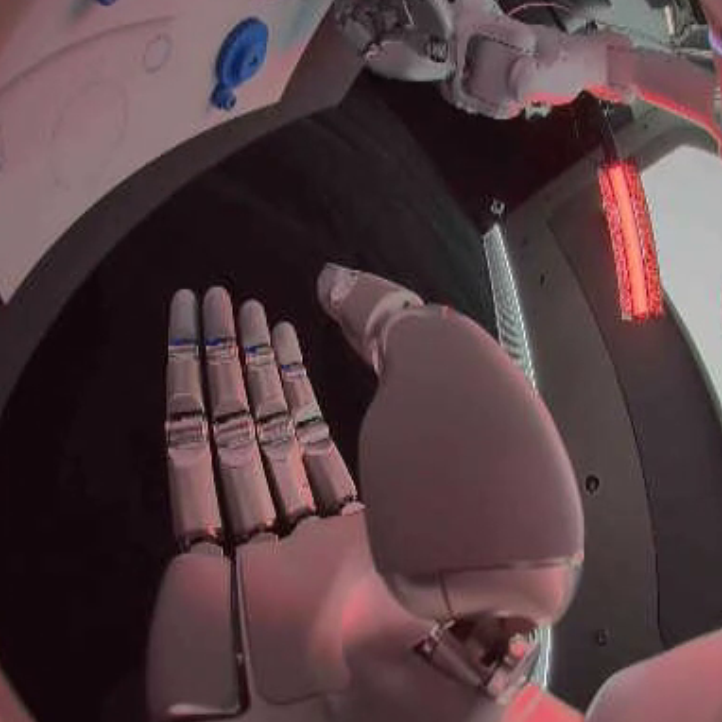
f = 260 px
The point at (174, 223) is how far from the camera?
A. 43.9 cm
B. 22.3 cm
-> B
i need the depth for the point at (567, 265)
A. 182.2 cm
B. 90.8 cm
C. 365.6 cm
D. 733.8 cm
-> A
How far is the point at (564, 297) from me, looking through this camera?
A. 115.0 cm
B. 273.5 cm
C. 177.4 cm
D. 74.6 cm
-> C
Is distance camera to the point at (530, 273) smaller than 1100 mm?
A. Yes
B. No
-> B
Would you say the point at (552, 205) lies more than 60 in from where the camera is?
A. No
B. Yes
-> B
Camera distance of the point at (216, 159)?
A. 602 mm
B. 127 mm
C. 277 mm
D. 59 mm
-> C
